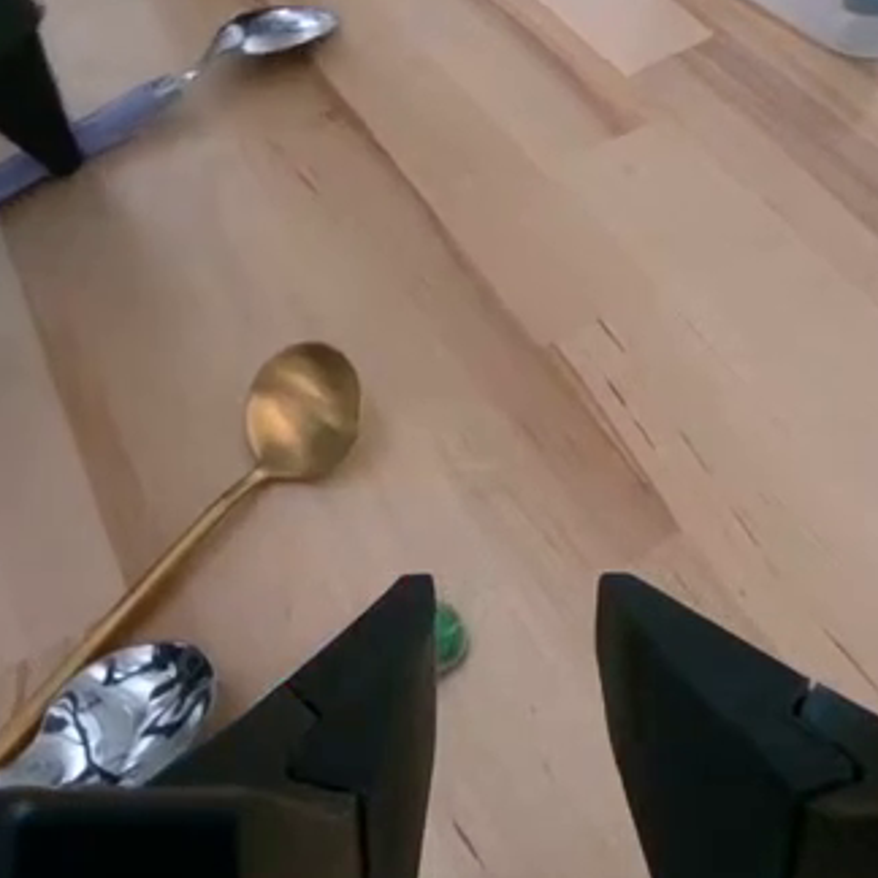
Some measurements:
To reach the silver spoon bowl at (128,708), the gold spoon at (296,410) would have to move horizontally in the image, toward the left.
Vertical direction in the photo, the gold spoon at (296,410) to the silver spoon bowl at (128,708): down.
